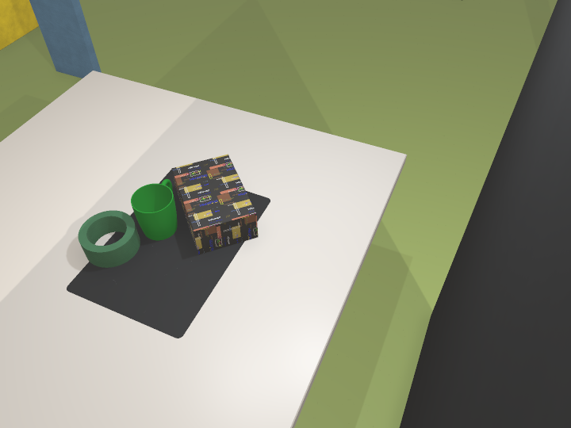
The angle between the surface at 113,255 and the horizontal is 90°.
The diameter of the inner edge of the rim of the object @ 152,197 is 0.078 m.
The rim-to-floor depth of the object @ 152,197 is 0.084 m.
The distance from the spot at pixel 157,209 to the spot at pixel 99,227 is 0.120 m.
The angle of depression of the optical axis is 47°.
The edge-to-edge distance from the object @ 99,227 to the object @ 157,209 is 0.007 m.
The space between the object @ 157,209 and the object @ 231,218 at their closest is 0.008 m.
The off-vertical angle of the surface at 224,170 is 90°.
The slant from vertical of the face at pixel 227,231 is 0°.
